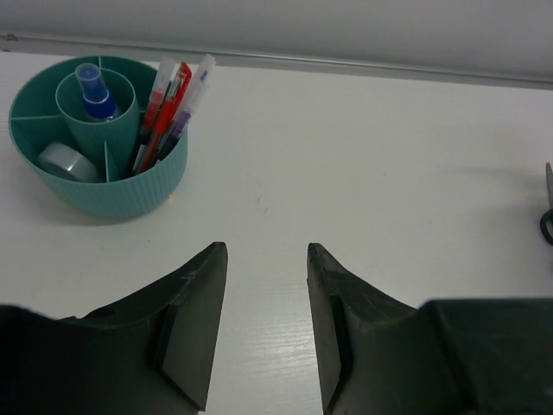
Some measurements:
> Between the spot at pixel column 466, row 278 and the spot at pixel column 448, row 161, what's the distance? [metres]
0.178m.
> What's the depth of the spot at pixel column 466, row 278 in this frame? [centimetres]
41.9cm.
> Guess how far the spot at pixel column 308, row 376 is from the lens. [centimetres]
33.4cm.
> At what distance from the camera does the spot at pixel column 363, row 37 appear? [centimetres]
56.1cm.
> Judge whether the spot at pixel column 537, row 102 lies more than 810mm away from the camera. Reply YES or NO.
NO.
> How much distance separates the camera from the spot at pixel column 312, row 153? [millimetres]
452mm.
